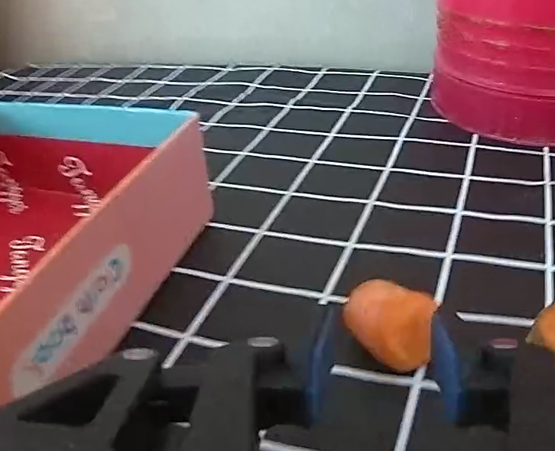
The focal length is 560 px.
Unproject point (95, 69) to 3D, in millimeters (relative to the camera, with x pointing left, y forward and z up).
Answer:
(191, 549, 154)

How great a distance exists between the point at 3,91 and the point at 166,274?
1.302 feet

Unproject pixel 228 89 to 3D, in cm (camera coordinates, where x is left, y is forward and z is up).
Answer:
(4.2, 45.9, 11.1)

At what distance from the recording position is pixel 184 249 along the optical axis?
26.9cm

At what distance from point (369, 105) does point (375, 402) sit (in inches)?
10.41

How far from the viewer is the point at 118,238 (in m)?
0.214

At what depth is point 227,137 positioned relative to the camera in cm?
37.9

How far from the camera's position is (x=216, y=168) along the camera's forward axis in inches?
13.54

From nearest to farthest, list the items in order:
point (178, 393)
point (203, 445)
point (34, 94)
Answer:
point (203, 445) → point (178, 393) → point (34, 94)

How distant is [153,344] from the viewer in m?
0.222

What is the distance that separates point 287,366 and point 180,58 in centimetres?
51.3

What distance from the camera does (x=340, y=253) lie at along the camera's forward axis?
0.261 m

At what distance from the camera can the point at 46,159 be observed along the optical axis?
0.319 meters

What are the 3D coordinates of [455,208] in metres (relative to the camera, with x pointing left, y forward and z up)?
(-0.090, 0.281, 0.008)

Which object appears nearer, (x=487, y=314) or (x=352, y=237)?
(x=487, y=314)

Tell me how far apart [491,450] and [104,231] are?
0.152m

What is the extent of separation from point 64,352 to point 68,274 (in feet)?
0.091

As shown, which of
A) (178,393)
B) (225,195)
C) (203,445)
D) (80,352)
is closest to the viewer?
(203,445)

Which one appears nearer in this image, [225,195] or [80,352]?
[80,352]

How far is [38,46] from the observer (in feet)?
2.052

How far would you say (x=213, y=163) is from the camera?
1.146 feet

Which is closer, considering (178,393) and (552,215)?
(178,393)

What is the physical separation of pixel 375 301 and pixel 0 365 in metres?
0.126
